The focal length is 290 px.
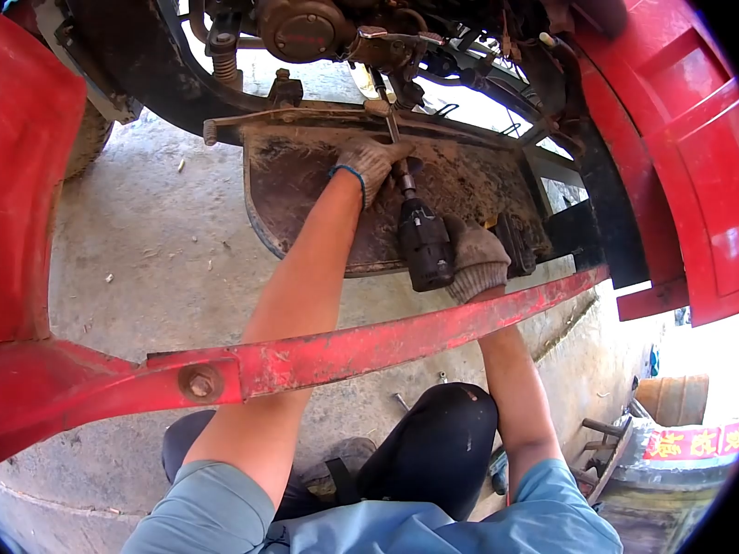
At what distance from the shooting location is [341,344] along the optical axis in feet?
0.490

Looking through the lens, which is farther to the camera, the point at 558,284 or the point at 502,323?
the point at 558,284

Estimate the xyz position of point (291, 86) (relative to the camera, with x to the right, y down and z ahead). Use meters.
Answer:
(-0.110, -0.284, 0.343)

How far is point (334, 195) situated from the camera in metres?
0.333

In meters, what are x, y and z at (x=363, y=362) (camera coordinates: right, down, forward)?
(-0.003, 0.048, 0.155)

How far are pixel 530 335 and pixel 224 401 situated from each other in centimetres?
115.6

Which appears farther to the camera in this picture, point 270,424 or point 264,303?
point 264,303

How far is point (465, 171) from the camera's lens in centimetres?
54.1

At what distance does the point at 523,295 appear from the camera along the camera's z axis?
9.46 inches

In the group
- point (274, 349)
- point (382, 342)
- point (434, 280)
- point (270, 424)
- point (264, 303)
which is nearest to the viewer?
point (274, 349)

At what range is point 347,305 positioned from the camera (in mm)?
696

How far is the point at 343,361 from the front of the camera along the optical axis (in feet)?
0.490

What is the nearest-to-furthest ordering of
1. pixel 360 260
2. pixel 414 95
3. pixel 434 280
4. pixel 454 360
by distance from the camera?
1. pixel 434 280
2. pixel 360 260
3. pixel 414 95
4. pixel 454 360

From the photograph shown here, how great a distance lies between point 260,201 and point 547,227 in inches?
24.57

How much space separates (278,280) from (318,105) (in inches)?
12.66

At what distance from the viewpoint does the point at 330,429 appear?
625 millimetres

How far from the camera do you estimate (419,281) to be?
363 millimetres

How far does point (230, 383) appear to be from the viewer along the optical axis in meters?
0.117

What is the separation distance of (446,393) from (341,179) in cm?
32.4

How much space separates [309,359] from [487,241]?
12.58 inches

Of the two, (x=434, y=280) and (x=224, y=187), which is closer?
(x=434, y=280)

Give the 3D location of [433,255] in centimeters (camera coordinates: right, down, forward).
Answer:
(8.1, -2.7, 35.4)

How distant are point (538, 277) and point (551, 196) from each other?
546 millimetres
